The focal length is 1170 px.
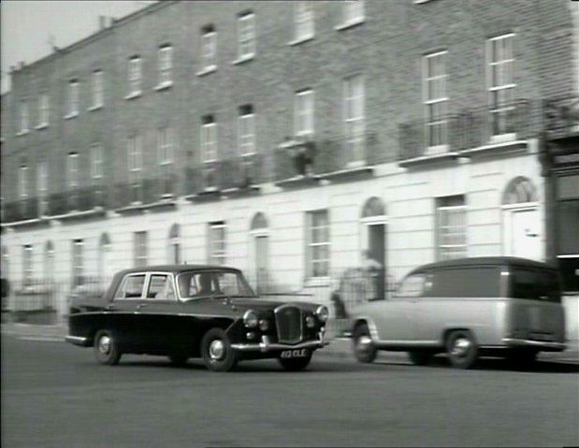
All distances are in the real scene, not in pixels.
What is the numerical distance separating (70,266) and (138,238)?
14.8 feet

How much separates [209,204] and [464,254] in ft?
44.4

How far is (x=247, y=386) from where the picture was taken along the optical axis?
11930 mm

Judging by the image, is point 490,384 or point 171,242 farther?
point 171,242

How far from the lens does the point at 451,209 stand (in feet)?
53.4

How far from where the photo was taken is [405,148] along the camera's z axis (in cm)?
1429

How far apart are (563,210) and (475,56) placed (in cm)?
179

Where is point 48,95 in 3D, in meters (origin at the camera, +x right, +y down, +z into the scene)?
(-3.09, -1.64, 14.99)

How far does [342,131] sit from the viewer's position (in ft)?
71.0

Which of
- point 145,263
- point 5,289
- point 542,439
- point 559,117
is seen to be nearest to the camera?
point 5,289

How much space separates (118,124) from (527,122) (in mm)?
12540

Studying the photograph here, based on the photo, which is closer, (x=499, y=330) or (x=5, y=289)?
(x=5, y=289)

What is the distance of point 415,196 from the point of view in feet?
56.2

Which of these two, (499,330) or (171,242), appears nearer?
(499,330)

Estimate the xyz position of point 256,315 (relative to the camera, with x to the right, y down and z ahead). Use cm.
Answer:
(-40, 113, 1444)

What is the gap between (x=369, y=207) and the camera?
21.2 m

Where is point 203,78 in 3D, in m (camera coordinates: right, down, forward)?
(-1.87, -3.17, 25.38)

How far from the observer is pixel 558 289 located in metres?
14.5

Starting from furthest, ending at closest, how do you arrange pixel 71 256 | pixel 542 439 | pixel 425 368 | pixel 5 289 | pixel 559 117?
1. pixel 71 256
2. pixel 425 368
3. pixel 559 117
4. pixel 542 439
5. pixel 5 289

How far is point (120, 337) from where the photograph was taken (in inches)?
634

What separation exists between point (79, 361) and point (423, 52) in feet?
27.1

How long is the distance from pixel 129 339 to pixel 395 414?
8.39 m

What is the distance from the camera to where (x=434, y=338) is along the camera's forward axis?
15.8 m
